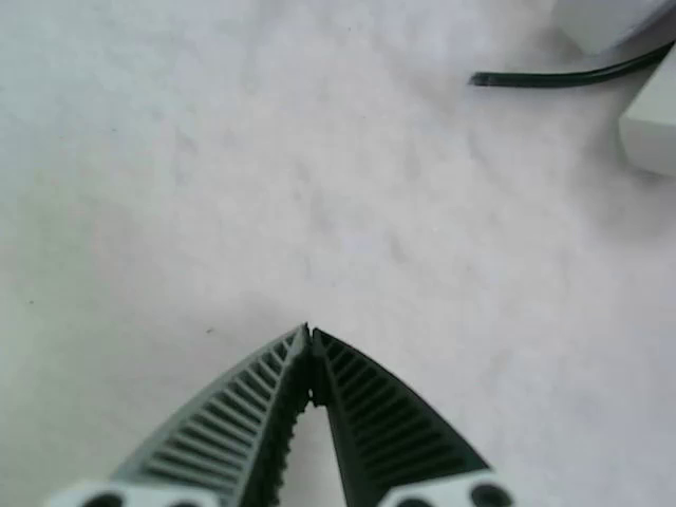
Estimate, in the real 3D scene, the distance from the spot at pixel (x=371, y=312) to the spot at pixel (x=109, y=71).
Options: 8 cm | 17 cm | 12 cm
12 cm
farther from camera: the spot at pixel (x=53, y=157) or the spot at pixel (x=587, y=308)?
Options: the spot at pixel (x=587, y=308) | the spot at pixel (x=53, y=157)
the spot at pixel (x=53, y=157)
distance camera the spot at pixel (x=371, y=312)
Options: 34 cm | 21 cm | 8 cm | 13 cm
13 cm
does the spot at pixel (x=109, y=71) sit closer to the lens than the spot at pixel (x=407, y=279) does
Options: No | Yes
No
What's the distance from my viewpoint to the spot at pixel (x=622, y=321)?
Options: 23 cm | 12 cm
12 cm
